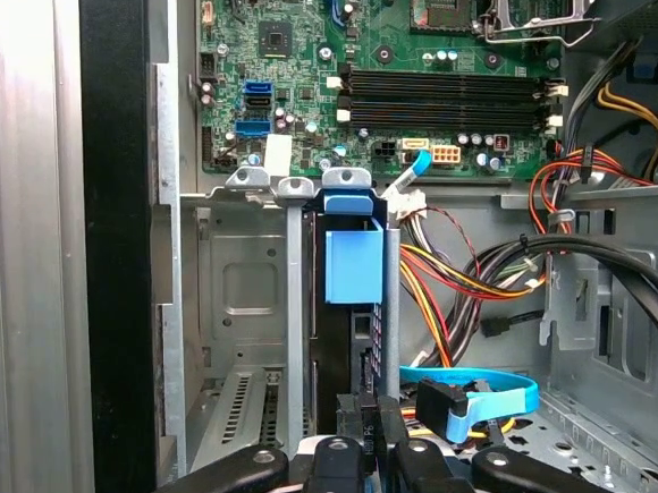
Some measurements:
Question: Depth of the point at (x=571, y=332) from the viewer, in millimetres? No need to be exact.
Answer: 279 mm

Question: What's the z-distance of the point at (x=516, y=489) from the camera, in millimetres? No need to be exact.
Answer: 97 mm

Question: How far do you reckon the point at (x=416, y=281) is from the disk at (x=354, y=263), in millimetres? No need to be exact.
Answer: 104 mm

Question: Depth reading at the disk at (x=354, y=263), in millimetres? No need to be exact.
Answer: 163 mm

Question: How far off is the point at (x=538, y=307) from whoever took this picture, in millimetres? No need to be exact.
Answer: 331 mm

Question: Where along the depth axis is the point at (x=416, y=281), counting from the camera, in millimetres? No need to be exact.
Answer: 258 mm

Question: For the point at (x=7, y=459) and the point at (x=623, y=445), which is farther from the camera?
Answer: the point at (x=7, y=459)

